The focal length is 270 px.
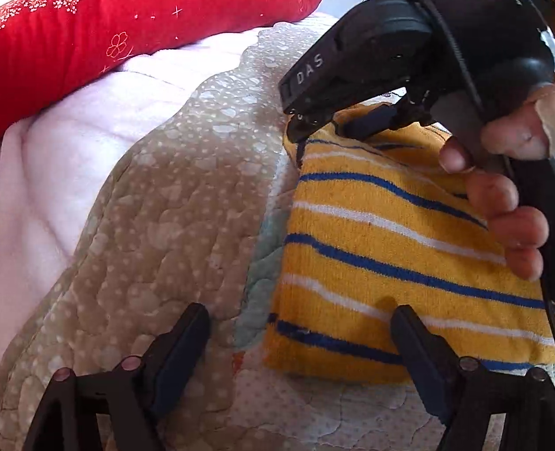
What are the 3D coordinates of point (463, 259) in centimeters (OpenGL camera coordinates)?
(10.2, -1.8, -12.4)

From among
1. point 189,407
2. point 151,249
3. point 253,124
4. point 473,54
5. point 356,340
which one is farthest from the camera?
point 253,124

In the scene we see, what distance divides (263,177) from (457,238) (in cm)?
12.2

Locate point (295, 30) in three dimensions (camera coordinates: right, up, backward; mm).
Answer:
(30, 435, -491)

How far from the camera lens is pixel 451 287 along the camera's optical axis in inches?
4.57

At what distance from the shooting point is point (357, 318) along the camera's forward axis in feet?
0.341

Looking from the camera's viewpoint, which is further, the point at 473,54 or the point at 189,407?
the point at 189,407

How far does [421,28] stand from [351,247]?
0.315 feet

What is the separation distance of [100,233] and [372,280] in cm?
13.4

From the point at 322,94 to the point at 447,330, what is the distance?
0.424 ft

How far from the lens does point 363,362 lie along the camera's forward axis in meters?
0.096

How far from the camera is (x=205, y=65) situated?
0.283 m

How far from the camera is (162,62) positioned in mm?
267

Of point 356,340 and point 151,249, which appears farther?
point 151,249

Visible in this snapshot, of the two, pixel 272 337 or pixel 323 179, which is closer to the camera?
pixel 272 337

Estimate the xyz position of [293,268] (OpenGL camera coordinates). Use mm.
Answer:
(7, -18, -112)

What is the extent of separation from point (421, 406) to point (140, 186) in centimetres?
18.5

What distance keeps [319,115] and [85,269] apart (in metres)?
0.147

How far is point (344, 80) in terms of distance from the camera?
10.6 cm

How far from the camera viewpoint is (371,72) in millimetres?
98

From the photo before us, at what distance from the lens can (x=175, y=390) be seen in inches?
2.78

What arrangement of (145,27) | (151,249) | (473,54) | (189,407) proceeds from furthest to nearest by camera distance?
(145,27)
(151,249)
(189,407)
(473,54)

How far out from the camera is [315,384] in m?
0.095
